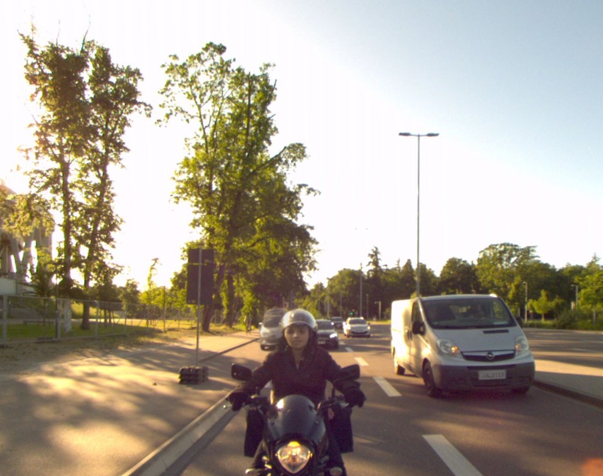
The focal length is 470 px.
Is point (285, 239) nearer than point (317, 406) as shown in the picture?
No

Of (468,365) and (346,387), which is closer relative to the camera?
(468,365)

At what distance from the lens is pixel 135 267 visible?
102ft

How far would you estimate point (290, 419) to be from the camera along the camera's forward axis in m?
3.03

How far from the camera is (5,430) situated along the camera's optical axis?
6.20 m

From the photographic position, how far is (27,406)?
784 cm

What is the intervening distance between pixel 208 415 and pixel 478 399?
508 centimetres

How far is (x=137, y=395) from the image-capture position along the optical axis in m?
9.08

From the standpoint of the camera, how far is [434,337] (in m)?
8.50

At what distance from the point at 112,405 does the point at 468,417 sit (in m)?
6.10

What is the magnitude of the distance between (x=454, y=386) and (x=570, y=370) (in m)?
5.70

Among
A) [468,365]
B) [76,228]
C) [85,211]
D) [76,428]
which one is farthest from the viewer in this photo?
[76,228]

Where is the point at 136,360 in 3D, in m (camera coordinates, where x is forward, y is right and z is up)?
(15.68, -5.49, -4.14)

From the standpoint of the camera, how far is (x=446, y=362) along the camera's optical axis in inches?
313

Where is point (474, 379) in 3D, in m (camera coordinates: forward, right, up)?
(7.64, 3.01, -2.41)

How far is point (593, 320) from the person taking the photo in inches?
1694

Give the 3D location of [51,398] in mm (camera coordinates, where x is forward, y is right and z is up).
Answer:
(8569, -4601, -2992)

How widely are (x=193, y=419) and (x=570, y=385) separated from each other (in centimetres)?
745

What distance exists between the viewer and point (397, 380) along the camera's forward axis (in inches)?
450

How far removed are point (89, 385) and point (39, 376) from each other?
217 cm

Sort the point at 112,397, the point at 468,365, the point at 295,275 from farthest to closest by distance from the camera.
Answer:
the point at 295,275 → the point at 112,397 → the point at 468,365

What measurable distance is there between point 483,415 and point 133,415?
560 centimetres

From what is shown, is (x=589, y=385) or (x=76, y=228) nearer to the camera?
(x=589, y=385)
